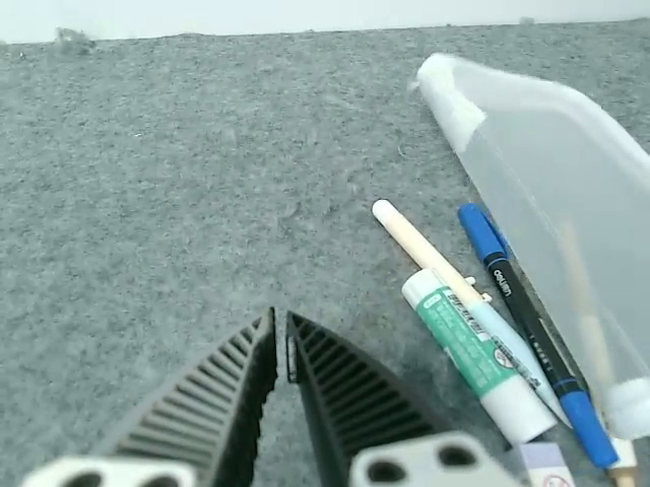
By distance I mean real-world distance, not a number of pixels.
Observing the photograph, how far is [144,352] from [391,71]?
0.914 feet

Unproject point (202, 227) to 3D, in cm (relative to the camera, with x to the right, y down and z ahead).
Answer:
(-7.3, -1.2, 27.5)

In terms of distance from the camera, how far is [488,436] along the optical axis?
19.5cm

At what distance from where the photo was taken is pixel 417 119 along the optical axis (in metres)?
0.332

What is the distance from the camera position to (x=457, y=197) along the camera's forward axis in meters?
0.286

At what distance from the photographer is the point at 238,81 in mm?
365

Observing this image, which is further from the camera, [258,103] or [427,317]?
[258,103]

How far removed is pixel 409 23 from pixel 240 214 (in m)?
0.281

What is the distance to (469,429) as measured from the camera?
19.6 cm

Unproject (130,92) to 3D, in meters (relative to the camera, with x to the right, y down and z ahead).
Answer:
(-0.152, -0.122, 0.360)

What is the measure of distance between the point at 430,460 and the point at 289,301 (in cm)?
17.0

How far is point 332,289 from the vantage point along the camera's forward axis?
0.805ft

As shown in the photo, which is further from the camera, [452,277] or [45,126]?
[45,126]

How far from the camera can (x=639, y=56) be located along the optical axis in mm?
386

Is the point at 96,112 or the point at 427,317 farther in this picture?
the point at 96,112

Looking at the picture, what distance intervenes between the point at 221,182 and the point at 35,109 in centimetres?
17.6

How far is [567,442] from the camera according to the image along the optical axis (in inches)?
7.36

